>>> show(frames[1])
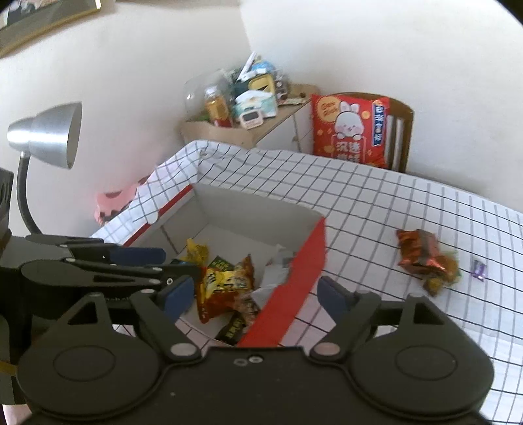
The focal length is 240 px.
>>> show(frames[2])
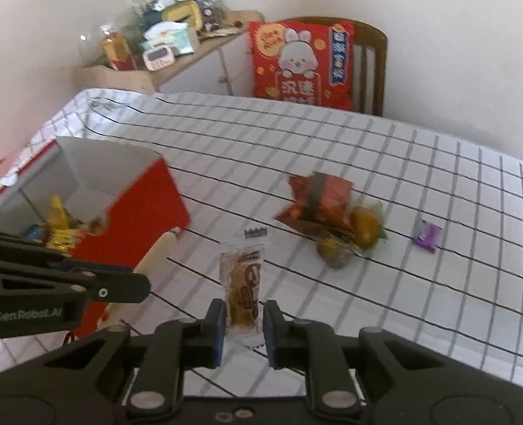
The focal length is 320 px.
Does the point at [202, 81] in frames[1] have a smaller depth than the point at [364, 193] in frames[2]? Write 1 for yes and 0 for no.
0
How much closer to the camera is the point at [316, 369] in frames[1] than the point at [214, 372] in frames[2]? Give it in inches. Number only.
8.6
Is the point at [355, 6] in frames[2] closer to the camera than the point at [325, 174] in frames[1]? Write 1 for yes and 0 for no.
0
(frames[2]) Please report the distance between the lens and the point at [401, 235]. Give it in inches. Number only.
13.5
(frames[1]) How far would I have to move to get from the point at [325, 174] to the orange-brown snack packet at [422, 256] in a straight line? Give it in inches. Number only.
12.9
